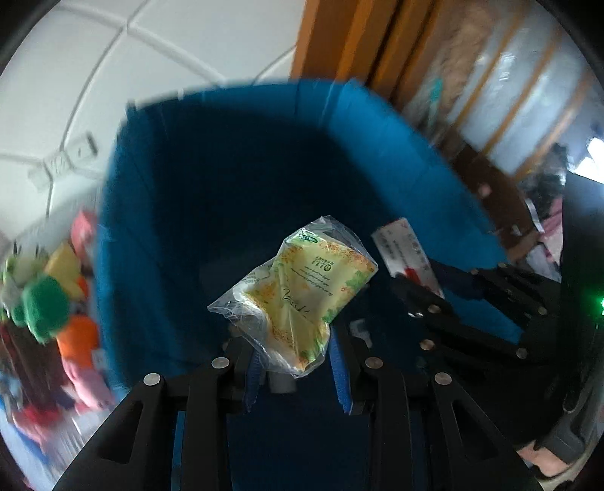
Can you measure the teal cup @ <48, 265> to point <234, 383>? Not visible.
Need the farther of point <113, 156> and point <311, 141> from the camera. Point <311, 141>.
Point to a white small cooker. No white small cooker visible.
what depth is point <356, 192> at 427mm.
